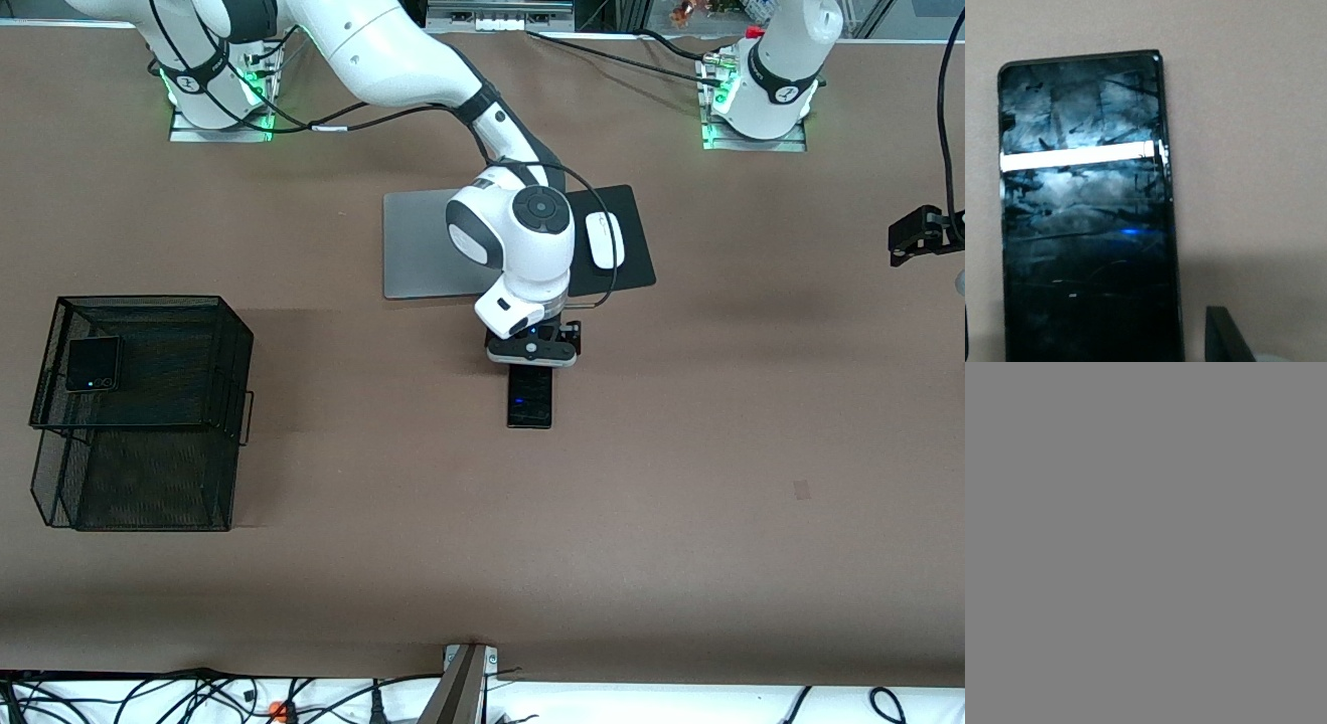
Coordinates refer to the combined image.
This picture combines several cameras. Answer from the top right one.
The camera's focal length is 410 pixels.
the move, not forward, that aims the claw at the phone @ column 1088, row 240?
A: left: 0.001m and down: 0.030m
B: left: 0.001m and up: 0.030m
B
